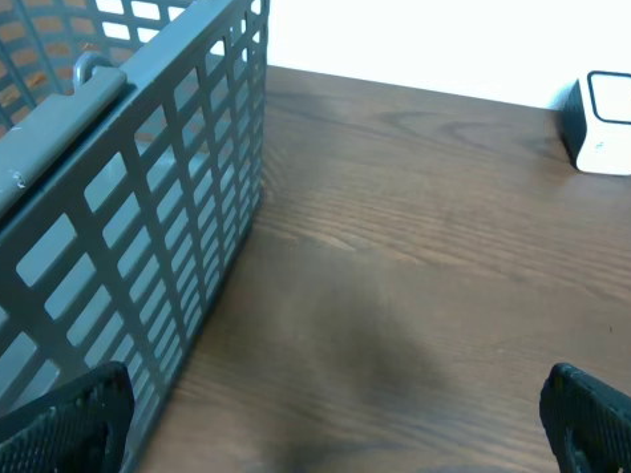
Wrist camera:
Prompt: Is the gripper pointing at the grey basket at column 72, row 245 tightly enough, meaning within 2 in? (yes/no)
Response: no

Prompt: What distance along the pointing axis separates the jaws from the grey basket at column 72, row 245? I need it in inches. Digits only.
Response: 2.6

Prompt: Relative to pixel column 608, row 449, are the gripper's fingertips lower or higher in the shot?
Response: higher

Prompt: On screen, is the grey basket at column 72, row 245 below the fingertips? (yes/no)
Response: no

